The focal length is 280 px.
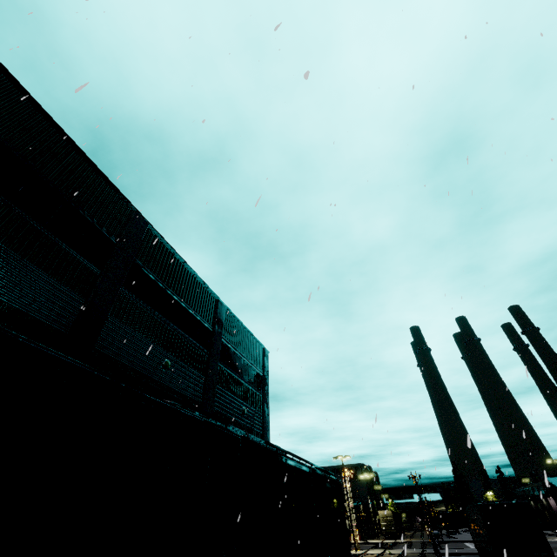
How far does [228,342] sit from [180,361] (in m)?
5.46

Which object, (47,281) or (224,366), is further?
(224,366)

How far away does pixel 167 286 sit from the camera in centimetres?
1493

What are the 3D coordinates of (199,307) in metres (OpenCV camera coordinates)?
(-4.90, 1.81, 17.31)

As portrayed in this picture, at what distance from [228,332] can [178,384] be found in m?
6.46

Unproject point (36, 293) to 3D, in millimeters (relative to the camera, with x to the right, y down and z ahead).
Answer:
(-7642, 480, 8781)

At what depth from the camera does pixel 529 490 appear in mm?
63844

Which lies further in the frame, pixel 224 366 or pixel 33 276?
pixel 224 366

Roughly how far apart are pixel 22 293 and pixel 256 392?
16.8m

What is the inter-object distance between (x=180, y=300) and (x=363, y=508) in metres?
92.4

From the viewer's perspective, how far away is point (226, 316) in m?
20.4

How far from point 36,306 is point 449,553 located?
4458cm

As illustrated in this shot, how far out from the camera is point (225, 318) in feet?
66.2

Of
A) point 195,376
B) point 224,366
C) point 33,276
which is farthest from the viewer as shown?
point 224,366

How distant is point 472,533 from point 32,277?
37.0m

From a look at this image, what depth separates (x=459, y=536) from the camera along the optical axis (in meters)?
53.2

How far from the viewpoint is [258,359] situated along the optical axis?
77.5 ft

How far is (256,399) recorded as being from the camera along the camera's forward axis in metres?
21.3

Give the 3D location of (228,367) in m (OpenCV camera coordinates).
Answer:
(-3.35, 5.97, 18.64)

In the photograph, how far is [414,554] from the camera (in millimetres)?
29797

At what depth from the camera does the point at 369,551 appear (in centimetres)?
3459

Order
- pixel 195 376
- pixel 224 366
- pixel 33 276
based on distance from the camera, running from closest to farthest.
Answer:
pixel 33 276
pixel 195 376
pixel 224 366
